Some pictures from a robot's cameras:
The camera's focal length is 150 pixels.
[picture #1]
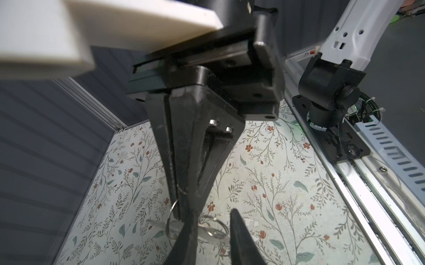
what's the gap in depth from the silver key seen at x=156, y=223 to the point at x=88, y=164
22.2 centimetres
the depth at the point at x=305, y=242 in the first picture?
24.9 centimetres
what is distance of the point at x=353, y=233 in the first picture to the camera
23.5 centimetres
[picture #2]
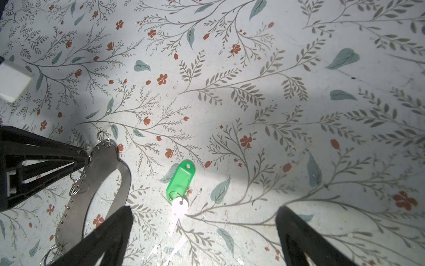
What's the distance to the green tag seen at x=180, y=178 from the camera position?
17.9 centimetres
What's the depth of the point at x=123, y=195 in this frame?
19.7 centimetres
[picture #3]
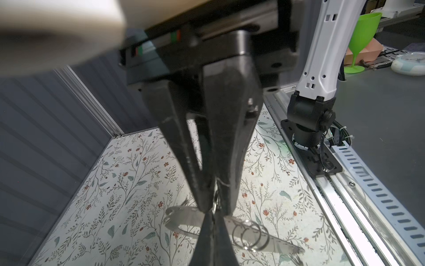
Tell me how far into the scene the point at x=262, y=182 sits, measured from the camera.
37.3 centimetres
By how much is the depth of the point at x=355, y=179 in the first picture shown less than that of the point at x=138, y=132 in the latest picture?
42.0 centimetres
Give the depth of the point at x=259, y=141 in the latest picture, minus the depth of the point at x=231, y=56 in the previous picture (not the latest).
27.0 centimetres
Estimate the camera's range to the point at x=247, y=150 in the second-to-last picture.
16.9 centimetres
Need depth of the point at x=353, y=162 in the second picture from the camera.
14.2 centimetres
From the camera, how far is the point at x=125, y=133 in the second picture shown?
21.5 centimetres
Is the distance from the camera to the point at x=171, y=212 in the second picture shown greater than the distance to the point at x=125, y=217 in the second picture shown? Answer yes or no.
Yes
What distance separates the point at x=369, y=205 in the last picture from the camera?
28.6 centimetres
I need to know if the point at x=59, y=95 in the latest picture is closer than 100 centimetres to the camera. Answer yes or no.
Yes
